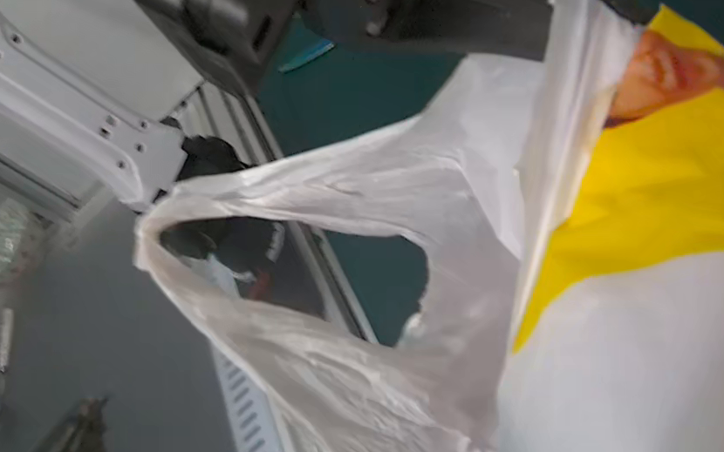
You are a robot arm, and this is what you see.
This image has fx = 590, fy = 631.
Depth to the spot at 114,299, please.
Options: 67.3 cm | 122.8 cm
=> 67.3 cm
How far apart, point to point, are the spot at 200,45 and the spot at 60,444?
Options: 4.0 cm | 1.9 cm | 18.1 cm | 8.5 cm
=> 8.5 cm
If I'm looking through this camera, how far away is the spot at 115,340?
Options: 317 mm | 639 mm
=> 639 mm
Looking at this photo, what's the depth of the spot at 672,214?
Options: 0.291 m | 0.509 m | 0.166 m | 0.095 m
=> 0.095 m
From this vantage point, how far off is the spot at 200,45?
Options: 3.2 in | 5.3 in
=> 5.3 in
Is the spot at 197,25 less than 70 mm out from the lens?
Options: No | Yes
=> No
